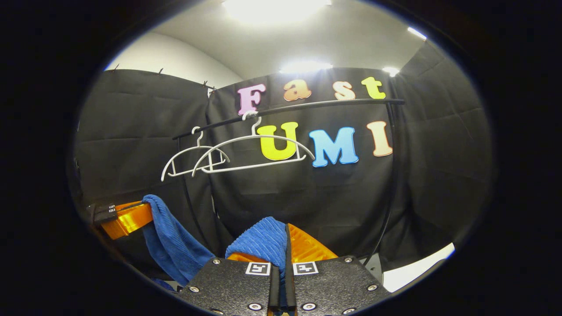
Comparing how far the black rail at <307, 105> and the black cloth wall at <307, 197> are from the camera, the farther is the black cloth wall.
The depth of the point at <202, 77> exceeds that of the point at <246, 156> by 53 centimetres.
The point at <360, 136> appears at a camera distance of 88 centimetres.
